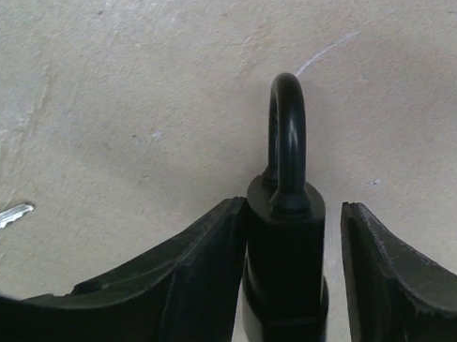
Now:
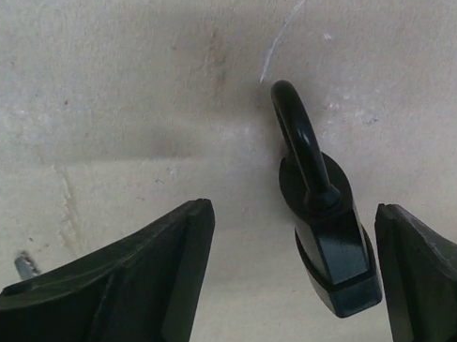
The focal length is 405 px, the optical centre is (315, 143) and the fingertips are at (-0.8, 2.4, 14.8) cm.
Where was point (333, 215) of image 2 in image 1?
[297, 222]
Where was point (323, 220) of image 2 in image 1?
[283, 222]
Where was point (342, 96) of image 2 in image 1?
[353, 141]
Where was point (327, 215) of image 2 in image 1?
[290, 219]
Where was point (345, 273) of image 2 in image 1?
[288, 299]
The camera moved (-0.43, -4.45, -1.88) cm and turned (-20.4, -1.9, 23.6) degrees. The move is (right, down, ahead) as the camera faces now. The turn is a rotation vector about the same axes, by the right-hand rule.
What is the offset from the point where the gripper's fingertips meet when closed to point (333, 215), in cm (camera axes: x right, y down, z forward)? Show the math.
Same point in image 1: (297, 222)
Lens distortion: small
Corrected for the turn = (297, 222) rotated by (20.4, 1.9, -23.6) degrees = (314, 78)
Parallax in y = 78 − 215 = -137 px
Pixels from centre = 78 − 143 = -65 px
Depth = (focal length × move down − pixels from centre × move ahead) ÷ parallax = (405 × (-4.45) − (-65) × (-1.88)) ÷ (-137) = (-1802.25 − 122.2) ÷ (-137) = -1924.45 ÷ (-137) = 14.0 cm
Right of the camera = (x − centre x) × depth ÷ focal length = (333 − 315) × 14.0 ÷ 405 = 0.6 cm
Down from the camera = (y − centre y) × depth ÷ focal length = (215 − 143) × 14.0 ÷ 405 = 2.5 cm
Offset = (right, down, depth) − fingertips = (0.6, 2.5, 14.0) − (-0.8, 2.4, 14.8) = (1.4, 0.1, -0.8) cm
Would the fingertips close on that exact spot? yes
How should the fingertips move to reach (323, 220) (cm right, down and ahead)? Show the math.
Same point in image 1: (283, 222)
Lens distortion: small
Corrected for the turn = (283, 222) rotated by (20.4, 1.9, -23.6) degrees = (301, 84)
Parallax in y = 84 − 220 = -136 px
Pixels from centre = 84 − 143 = -59 px
Depth = (focal length × move down − pixels from centre × move ahead) ÷ parallax = (405 × (-4.45) − (-59) × (-1.88)) ÷ (-136) = (-1802.25 − 110.92) ÷ (-136) = -1913.17 ÷ (-136) = 14.1 cm
Right of the camera = (x − centre x) × depth ÷ focal length = (323 − 315) × 14.1 ÷ 405 = 0.3 cm
Down from the camera = (y − centre y) × depth ÷ focal length = (220 − 143) × 14.1 ÷ 405 = 2.7 cm
Offset = (right, down, depth) − fingertips = (0.3, 2.7, 14.1) − (-0.8, 2.4, 14.8) = (1.1, 0.3, -0.7) cm
Would the fingertips close on that exact spot? yes
